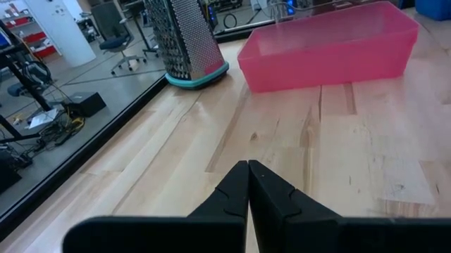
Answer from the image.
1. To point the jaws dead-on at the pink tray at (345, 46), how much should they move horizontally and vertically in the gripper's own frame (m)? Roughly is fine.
right: 0.15, then up: 0.06
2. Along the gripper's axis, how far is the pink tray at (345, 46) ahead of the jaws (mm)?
239
